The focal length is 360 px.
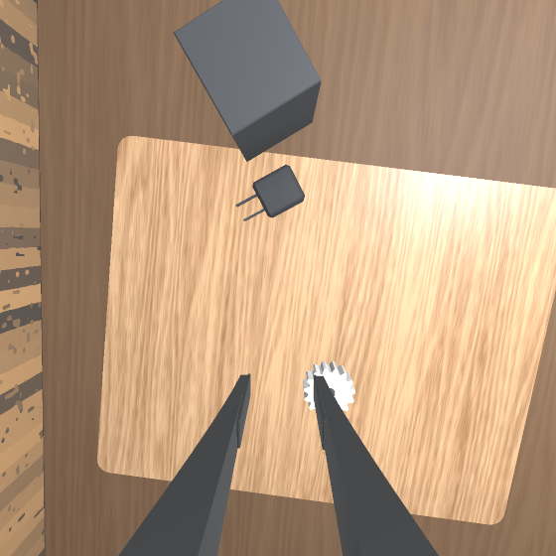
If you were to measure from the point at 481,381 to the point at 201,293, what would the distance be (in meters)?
0.25

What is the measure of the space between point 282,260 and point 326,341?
7.7 cm

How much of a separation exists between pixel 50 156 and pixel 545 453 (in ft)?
1.60

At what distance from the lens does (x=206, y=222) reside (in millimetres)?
291

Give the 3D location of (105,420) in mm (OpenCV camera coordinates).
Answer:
(-153, 126, 315)

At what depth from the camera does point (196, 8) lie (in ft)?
0.90

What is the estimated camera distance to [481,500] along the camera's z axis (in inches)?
12.37

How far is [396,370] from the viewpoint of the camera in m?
0.30

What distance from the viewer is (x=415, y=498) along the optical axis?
12.43 inches

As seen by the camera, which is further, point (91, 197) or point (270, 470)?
point (270, 470)

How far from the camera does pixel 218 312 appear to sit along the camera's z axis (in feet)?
0.98

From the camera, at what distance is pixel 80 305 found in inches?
12.00

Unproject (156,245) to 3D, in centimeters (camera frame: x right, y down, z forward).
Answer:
(-10.1, -2.7, 29.4)

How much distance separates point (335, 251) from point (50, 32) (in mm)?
283

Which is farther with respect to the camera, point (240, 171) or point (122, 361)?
point (122, 361)

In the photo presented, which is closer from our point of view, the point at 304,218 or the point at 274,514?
the point at 304,218

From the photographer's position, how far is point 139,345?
305 mm
